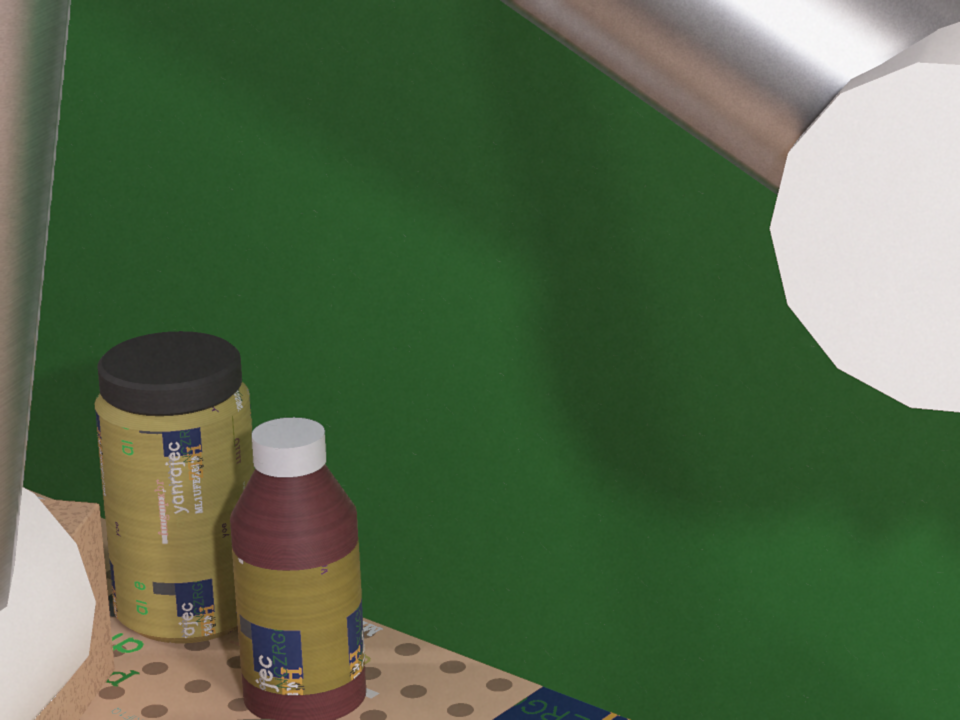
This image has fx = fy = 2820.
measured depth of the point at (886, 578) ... 1.3 meters
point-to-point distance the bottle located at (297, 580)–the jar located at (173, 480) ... 0.1 meters
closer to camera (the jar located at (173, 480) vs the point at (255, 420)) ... the jar located at (173, 480)
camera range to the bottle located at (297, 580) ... 1.2 meters
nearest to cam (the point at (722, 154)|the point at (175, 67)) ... the point at (722, 154)
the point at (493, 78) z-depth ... 1.3 meters
